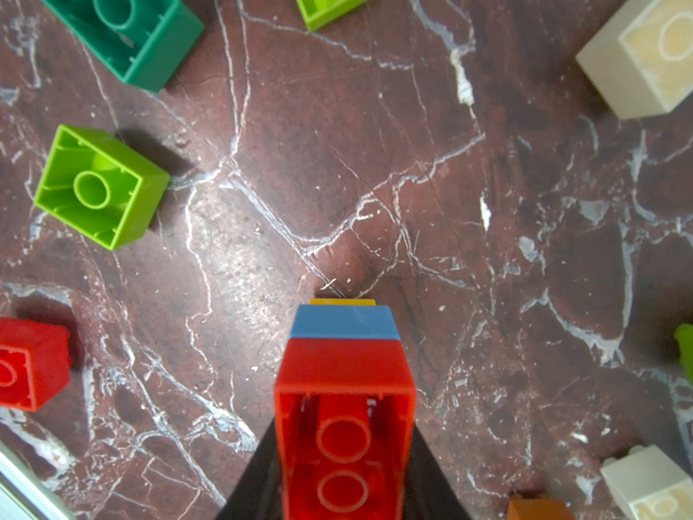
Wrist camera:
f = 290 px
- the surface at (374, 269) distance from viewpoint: 14 centimeters
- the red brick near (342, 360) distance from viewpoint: 7 centimeters
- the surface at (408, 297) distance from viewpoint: 15 centimeters
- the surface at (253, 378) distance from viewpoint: 16 centimeters
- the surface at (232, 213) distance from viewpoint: 13 centimeters
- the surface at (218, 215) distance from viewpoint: 13 centimeters
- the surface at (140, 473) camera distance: 18 centimeters
